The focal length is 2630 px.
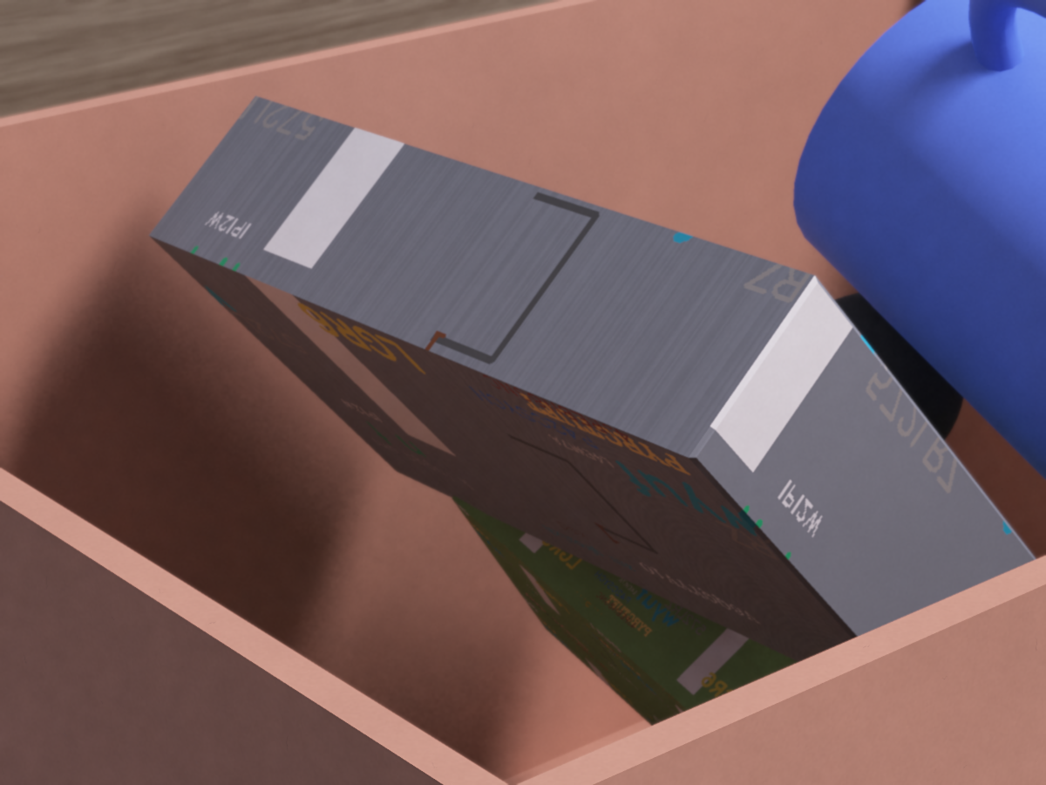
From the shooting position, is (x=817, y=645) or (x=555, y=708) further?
(x=555, y=708)

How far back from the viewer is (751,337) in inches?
18.01

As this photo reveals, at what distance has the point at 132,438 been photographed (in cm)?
62.1

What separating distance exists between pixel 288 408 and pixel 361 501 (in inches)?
1.49

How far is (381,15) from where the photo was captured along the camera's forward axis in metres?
5.125

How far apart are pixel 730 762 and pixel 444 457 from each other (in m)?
0.261

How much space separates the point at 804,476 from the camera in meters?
0.469

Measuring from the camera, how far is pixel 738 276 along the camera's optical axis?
0.468m

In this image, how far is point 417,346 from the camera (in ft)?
1.657

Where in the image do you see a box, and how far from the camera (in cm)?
(592, 379), 47.3 cm

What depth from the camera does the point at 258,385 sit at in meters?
0.641

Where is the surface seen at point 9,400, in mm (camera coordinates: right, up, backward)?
(-116, -2, -596)

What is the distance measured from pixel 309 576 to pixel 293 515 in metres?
0.019

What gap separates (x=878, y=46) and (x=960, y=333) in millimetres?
65

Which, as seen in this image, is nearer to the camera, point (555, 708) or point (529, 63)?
point (529, 63)

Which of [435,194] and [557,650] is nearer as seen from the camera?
[435,194]

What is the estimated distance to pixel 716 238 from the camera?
0.729m

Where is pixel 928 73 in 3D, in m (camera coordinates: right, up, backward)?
(0.085, 0.067, -0.553)
